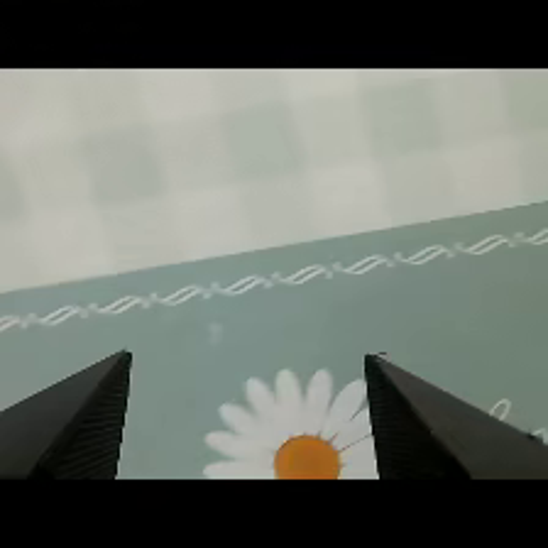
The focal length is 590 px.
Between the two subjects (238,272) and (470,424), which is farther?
(238,272)

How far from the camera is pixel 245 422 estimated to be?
331mm

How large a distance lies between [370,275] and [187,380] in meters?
0.117

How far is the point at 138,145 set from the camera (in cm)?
31.3

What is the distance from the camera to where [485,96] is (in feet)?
1.035

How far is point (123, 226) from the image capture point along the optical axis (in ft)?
1.040

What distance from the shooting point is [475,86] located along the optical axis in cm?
31.5

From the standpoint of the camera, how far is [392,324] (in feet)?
1.072

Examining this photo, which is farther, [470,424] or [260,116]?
[260,116]

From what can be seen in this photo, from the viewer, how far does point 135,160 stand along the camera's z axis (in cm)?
31.3

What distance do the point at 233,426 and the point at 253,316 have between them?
6.4cm

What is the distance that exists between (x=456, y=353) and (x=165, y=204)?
0.181 meters

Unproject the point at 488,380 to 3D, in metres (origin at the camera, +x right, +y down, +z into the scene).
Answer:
(0.132, 0.055, 0.332)

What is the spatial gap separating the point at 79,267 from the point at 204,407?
0.103 meters

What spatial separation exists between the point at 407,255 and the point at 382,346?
0.052m

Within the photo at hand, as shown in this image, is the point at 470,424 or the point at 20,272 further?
the point at 20,272

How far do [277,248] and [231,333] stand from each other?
54 mm

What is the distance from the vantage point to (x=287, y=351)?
0.327 meters

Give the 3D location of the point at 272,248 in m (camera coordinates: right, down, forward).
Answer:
(0.010, -0.019, 0.320)

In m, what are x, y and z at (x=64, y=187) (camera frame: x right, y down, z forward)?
(-0.102, -0.052, 0.314)

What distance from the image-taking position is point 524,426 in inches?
13.25
